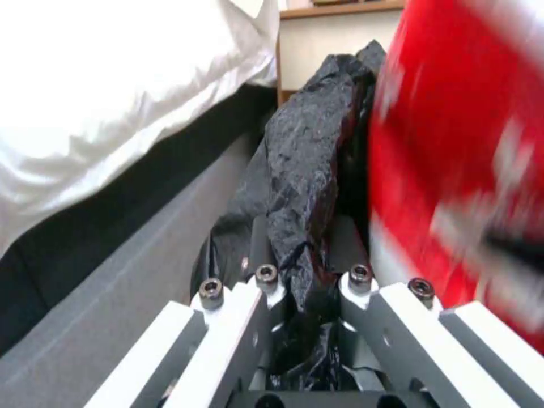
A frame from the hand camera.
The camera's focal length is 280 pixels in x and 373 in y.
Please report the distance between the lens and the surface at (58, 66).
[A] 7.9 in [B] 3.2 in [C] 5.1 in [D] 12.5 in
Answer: D
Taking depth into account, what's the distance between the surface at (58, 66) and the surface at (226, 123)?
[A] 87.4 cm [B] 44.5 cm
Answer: B
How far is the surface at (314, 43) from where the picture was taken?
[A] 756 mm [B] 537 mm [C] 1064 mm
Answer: A
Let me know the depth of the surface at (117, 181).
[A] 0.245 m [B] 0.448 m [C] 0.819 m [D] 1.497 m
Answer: B
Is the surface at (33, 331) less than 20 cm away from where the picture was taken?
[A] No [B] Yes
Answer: A
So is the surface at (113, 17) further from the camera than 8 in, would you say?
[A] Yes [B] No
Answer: A
